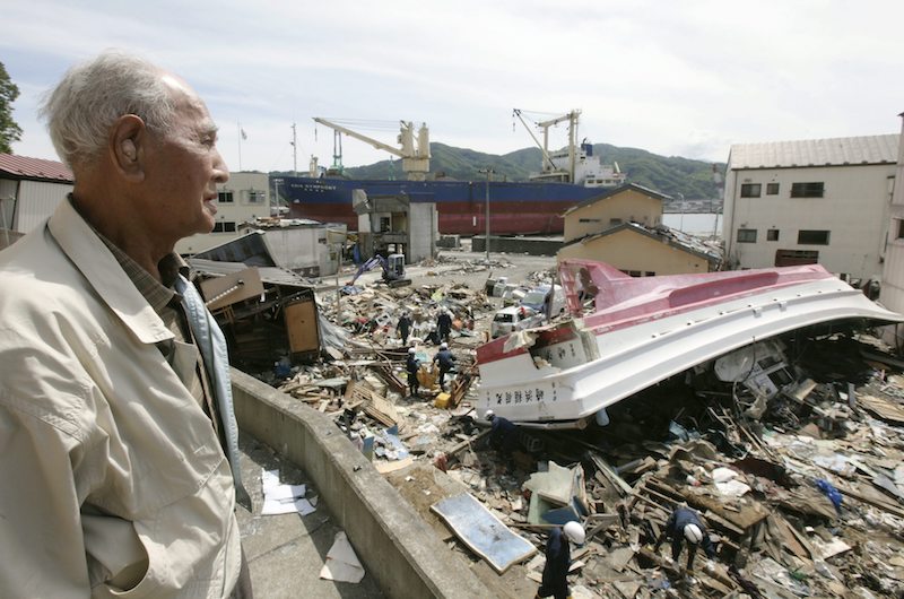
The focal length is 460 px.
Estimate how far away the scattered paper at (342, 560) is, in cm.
303.1
